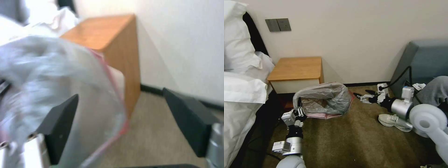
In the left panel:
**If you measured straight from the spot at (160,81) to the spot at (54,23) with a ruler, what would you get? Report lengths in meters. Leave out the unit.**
0.784

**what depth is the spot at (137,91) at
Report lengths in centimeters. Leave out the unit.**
86.5

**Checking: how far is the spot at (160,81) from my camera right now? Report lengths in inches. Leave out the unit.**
32.3

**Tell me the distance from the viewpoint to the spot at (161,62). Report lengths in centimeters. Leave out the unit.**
73.6

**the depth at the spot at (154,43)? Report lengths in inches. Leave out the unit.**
27.3

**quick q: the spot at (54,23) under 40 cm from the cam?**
No.

